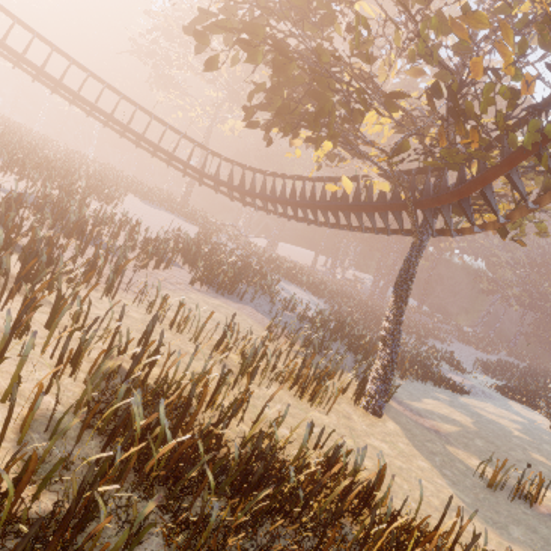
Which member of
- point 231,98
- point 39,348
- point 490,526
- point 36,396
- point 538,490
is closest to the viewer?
point 36,396

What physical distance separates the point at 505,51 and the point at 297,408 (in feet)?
30.8

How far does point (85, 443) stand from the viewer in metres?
6.88

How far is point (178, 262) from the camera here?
22325mm

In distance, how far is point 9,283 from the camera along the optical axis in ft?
36.2

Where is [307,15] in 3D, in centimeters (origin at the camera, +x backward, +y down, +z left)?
(-1313, -661, -89)

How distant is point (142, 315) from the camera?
1346cm

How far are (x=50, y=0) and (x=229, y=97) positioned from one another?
5716 centimetres

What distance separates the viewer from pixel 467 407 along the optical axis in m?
23.5

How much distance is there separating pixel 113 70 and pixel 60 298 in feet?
238

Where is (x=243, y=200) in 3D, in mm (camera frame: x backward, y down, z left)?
(-28277, -4090, 1750)

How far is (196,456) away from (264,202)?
66.8ft

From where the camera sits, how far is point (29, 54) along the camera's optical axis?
76.4 m

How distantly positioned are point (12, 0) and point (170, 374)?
296ft

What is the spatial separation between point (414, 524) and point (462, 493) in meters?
4.28

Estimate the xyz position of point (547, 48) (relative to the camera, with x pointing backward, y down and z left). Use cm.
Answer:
(-1248, -571, -697)

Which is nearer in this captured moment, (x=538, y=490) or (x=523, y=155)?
(x=523, y=155)

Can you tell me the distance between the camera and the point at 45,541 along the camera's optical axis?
15.6ft

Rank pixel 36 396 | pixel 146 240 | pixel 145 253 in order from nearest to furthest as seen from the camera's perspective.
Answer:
1. pixel 36 396
2. pixel 145 253
3. pixel 146 240

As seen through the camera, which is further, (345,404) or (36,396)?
(345,404)

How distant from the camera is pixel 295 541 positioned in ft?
23.0

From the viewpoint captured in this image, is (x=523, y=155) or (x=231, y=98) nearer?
(x=523, y=155)

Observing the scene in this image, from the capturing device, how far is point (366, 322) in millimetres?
41802
